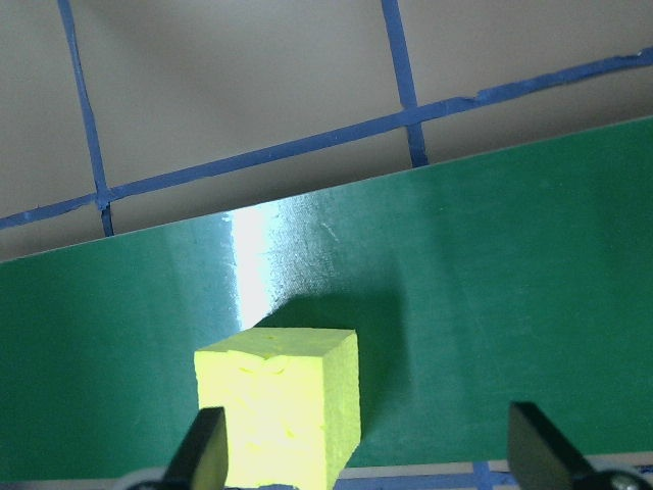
* **which farther the spot at pixel <581, 64> vs the block at pixel <281, 419>:** spot at pixel <581, 64>
* **the spot at pixel <510, 20> z-depth (centimeters):** 28.2
* **the spot at pixel <110, 216> depth (from camera) (centimeters):** 36.7
* **camera-to-spot at pixel <142, 310> distance (centimeters):** 28.5
* **the spot at pixel <166, 65> depth estimate (centimeters):** 34.6
